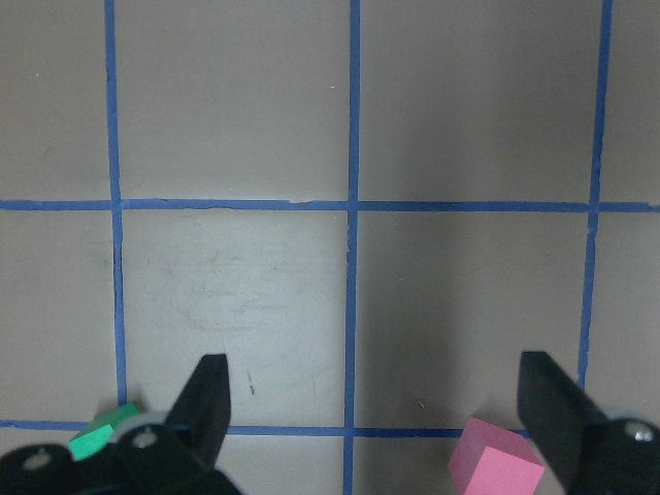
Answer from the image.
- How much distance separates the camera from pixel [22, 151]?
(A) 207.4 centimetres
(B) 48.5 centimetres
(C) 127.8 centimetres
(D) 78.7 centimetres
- B
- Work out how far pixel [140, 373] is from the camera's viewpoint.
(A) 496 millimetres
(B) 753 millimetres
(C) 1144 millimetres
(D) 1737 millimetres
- A
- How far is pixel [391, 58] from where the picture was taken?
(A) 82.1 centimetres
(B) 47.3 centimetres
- B
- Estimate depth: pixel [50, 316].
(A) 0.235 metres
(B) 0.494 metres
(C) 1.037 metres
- B
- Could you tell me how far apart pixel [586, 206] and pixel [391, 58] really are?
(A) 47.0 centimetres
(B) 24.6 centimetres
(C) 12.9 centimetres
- B
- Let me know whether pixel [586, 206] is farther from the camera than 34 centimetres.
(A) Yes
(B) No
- A
